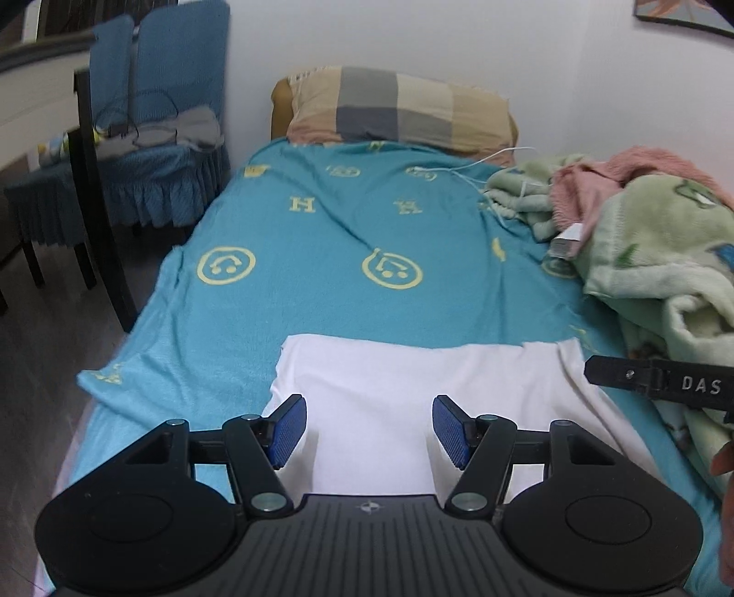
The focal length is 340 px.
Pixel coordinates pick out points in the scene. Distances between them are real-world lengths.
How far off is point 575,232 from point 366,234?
13.35 inches

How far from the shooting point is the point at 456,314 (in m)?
0.372

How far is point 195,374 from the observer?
10.48 inches

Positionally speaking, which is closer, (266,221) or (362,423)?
(362,423)

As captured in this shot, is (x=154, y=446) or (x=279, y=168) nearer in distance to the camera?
(x=154, y=446)

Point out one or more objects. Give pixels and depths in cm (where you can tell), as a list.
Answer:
- checked pillow (404, 109): 83.8 cm
- white cable (517, 148)
- dark table leg (96, 193): 52.7 cm
- white garment (413, 391): 26.9 cm
- teal sheet (348, 239): 46.6 cm

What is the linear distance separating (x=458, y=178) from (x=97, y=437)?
2.707 ft

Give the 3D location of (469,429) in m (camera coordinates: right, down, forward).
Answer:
(0.033, 0.036, 0.108)

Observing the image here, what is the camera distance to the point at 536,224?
0.623m

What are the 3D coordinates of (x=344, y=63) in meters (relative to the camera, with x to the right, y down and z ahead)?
(-0.089, -0.878, 0.923)

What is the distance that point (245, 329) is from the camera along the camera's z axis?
315 mm

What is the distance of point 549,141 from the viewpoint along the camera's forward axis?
111.8cm

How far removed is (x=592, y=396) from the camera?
254 millimetres

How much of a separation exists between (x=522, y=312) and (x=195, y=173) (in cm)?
89.2

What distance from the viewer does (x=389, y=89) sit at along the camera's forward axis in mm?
837

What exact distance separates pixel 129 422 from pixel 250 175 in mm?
566

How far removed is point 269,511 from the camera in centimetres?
5.8

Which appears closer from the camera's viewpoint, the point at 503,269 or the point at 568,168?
the point at 503,269
